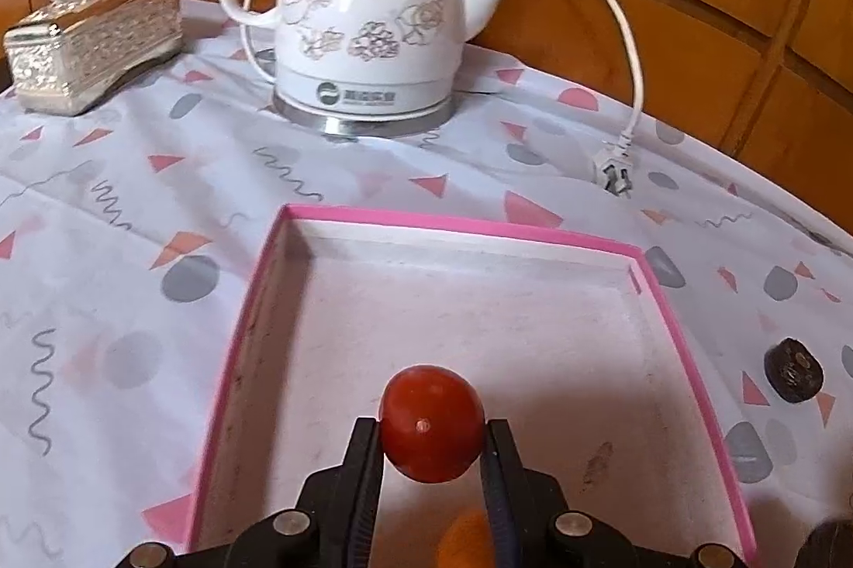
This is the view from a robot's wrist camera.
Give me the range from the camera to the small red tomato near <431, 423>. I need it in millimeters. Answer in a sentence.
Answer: Relative to the camera, the small red tomato near <431, 423> sits at a depth of 109 millimeters.
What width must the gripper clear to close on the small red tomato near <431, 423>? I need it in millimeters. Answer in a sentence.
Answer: The small red tomato near <431, 423> has a width of 26 millimeters.
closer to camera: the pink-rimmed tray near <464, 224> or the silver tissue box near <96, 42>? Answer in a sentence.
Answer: Weighing the pink-rimmed tray near <464, 224> against the silver tissue box near <96, 42> for camera distance, the nearer is the pink-rimmed tray.
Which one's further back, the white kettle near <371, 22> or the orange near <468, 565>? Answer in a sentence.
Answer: Looking at the white kettle near <371, 22> and the orange near <468, 565>, the one further back is the white kettle.
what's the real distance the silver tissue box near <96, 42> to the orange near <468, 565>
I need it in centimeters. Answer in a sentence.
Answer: As the crow flies, the silver tissue box near <96, 42> to the orange near <468, 565> is 46.9 centimeters.
